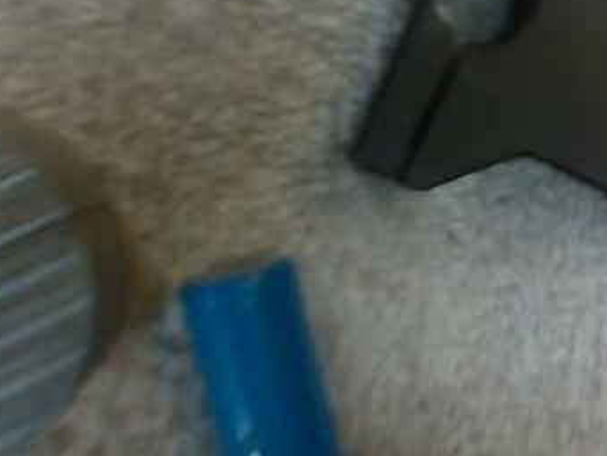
Input: distance camera the point at (145, 248)
Answer in cm.
Output: ~17.2 cm
Input: For this image, determine the depth of the mat seen at (549, 353). Answer in cm.
Output: ~17.4 cm
Input: What distance is there between the point at (565, 358) and the mat seen at (549, 353)? Answer in cm.
Output: ~0.3 cm
Input: How far back from the lens is the point at (458, 330)? Answer in cm.
Output: ~17.4 cm
Input: distance from camera to the point at (463, 157)? Answer in cm.
Output: ~15.8 cm
Input: distance from camera to the point at (420, 97)? Answer in cm.
Output: ~15.9 cm
